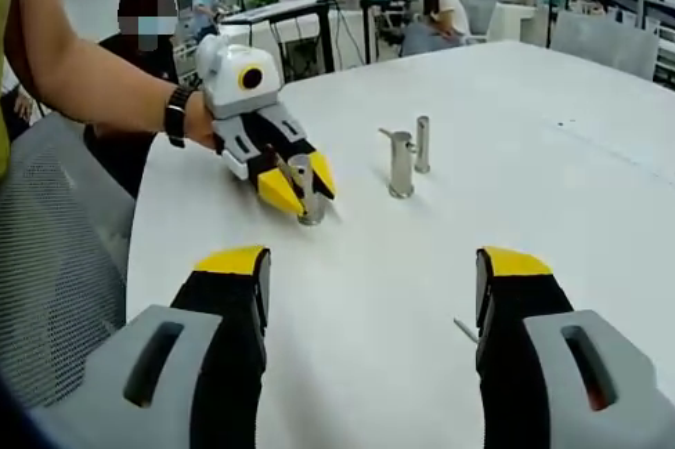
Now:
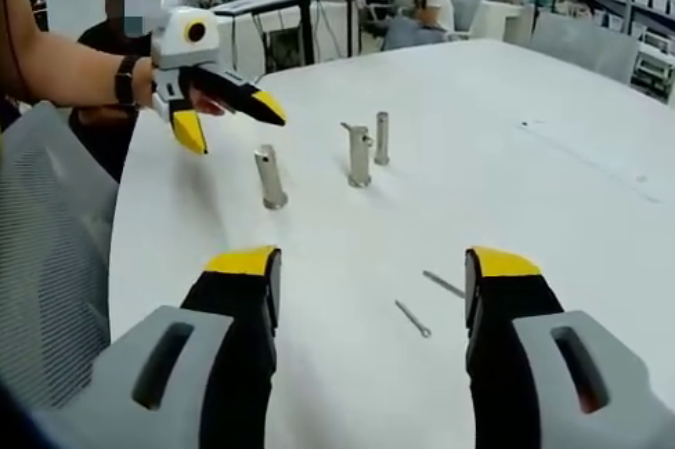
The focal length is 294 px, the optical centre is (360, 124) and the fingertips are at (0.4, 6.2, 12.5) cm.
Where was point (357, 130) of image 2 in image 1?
[399, 136]
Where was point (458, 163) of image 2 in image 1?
[498, 167]
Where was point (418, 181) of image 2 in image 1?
[456, 186]
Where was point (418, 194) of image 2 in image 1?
[462, 200]
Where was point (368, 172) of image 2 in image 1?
[411, 181]
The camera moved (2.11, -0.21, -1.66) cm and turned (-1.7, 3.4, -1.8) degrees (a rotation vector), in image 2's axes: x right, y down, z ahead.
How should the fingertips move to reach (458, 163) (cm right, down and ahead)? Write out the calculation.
Same point in image 1: (498, 167)
Lens distortion: too large to triangulate
Depth ≈ 34.3 cm
Right of the camera ≈ 11.9 cm
Down from the camera ≈ 4.8 cm
Offset = (right, down, depth) - fingertips = (11.9, 4.8, 34.3) - (0.4, 6.2, 12.5) = (11.5, -1.4, 21.8) cm
Would the fingertips close on that exact spot? no
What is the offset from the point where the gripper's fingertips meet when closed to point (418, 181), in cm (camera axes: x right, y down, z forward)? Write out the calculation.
Same point in image 1: (456, 186)
Lens distortion: too large to triangulate
Depth ≈ 31.6 cm
Right of the camera ≈ 6.4 cm
Down from the camera ≈ 6.3 cm
Offset = (right, down, depth) - fingertips = (6.4, 6.3, 31.6) - (0.4, 6.2, 12.5) = (6.0, 0.1, 19.1) cm
Would the fingertips close on that exact spot? no
